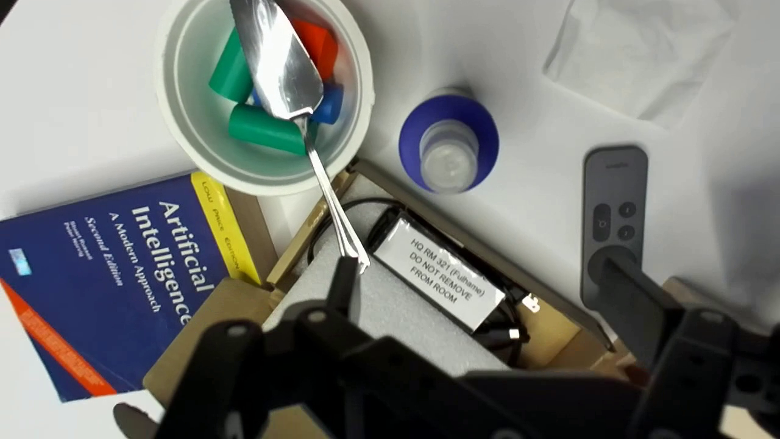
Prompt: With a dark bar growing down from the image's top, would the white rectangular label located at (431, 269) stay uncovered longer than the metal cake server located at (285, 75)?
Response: yes

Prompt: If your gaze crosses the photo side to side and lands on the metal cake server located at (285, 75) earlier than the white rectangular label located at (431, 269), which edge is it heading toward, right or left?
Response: right

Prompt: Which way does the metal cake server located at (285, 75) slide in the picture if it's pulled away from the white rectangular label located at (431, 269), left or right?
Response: left

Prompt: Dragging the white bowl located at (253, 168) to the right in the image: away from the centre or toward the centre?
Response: toward the centre

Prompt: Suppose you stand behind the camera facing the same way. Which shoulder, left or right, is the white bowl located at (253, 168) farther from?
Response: right

